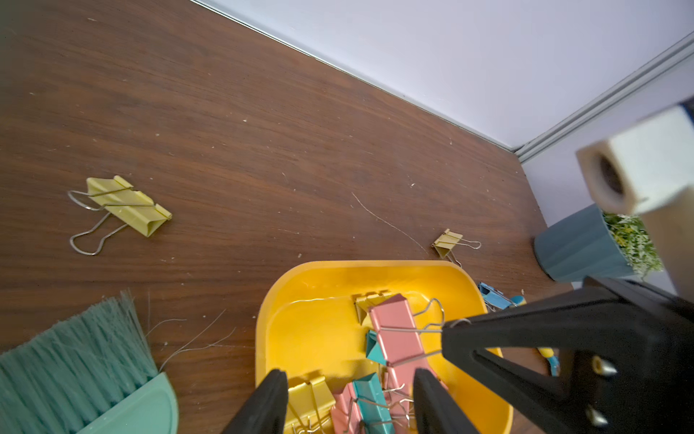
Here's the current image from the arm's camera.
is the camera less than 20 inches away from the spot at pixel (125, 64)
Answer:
Yes
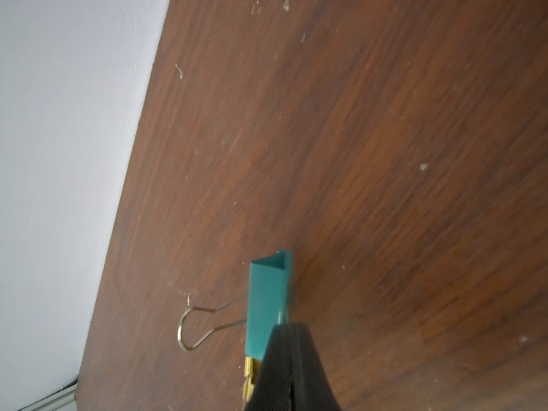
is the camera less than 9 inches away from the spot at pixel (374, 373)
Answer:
Yes
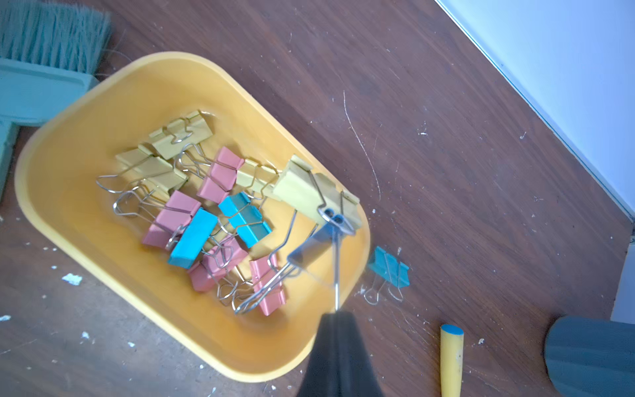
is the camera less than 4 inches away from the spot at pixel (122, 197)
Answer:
No
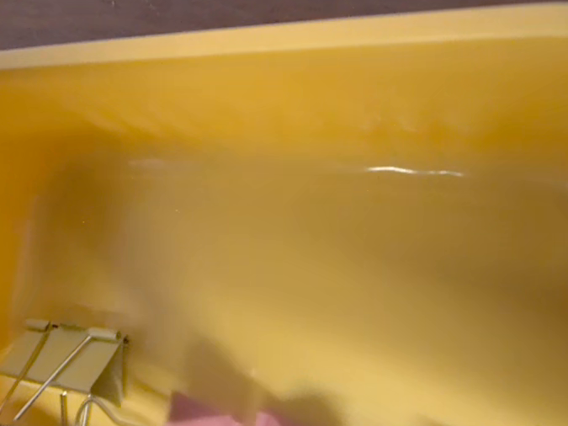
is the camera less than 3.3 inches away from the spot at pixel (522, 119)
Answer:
No
